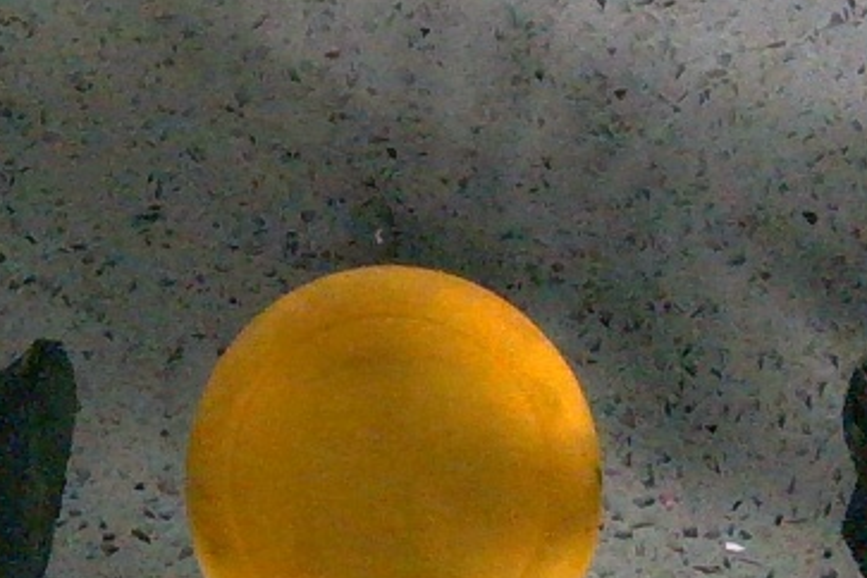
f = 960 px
How far sideways must you move the gripper to be aligned with the yellow button seen at (395, 483)?
0.6 centimetres to the left
